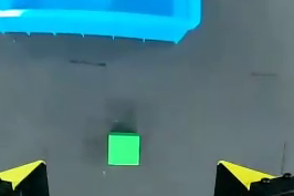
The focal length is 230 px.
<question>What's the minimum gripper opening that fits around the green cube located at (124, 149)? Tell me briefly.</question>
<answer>Best guess: 30 millimeters.</answer>
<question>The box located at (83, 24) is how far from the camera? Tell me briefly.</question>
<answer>213 millimeters from the camera.</answer>
